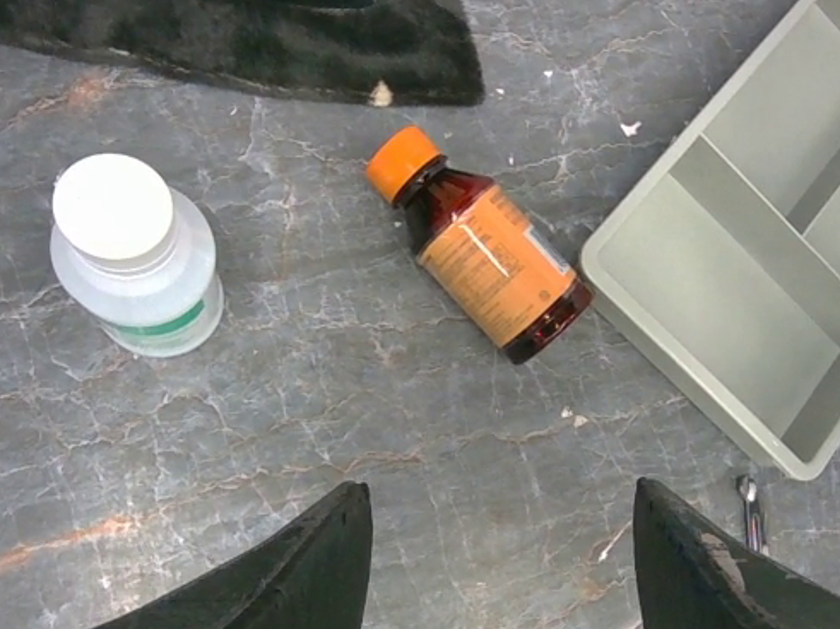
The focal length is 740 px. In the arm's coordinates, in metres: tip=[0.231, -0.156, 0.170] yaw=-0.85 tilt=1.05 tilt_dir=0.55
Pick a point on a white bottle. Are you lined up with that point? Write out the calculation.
White bottle: at (132, 243)
Spot straight below the gripper: (387, 508)
Offset right in the image ≈ -0.082 m
Offset up in the image ≈ 0.067 m
Image right, in the arm's axes = (cos(yaw), sin(yaw)) = (cos(-0.85), sin(-0.85)) = (0.660, -0.751)
Image up, in the arm's axes = (-sin(yaw), cos(yaw)) = (0.751, 0.660)
Move = offset right × image right + offset up × image up = -0.082 × (0.660, -0.751) + 0.067 × (0.751, 0.660) = (-0.004, 0.106) m
Goal = tip + move = (0.231, -0.156) + (-0.004, 0.106) = (0.227, -0.050) m
Length of the move = √((-0.004)² + 0.106²) = 0.106 m
Lined up (within 0.02 m)? 0.106 ≥ 0.02, so no
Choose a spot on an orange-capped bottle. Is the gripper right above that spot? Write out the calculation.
Orange-capped bottle: at (479, 246)
Spot straight below the gripper: (387, 508)
Offset right in the image ≈ 0.026 m
Offset up in the image ≈ 0.097 m
Image right, in the arm's axes = (cos(yaw), sin(yaw)) = (cos(-0.85), sin(-0.85)) = (0.660, -0.751)
Image up, in the arm's axes = (-sin(yaw), cos(yaw)) = (0.751, 0.660)
Move = offset right × image right + offset up × image up = 0.026 × (0.660, -0.751) + 0.097 × (0.751, 0.660) = (0.090, 0.044) m
Goal = tip + move = (0.231, -0.156) + (0.090, 0.044) = (0.321, -0.112) m
Length of the move = √(0.090² + 0.044²) = 0.100 m
Lined up (within 0.02 m)? 0.100 ≥ 0.02, so no
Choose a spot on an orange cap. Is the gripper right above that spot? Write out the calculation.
Orange cap: at (409, 149)
Spot straight below the gripper: (387, 508)
Offset right in the image ≈ 0.000 m
Offset up in the image ≈ 0.135 m
Image right, in the arm's axes = (cos(yaw), sin(yaw)) = (cos(-0.85), sin(-0.85)) = (0.660, -0.751)
Image up, in the arm's axes = (-sin(yaw), cos(yaw)) = (0.751, 0.660)
Move = offset right × image right + offset up × image up = 0.000 × (0.660, -0.751) + 0.135 × (0.751, 0.660) = (0.101, 0.089) m
Goal = tip + move = (0.231, -0.156) + (0.101, 0.089) = (0.332, -0.067) m
Length of the move = √(0.101² + 0.089²) = 0.135 m
Lined up (within 0.02 m)? 0.135 ≥ 0.02, so no
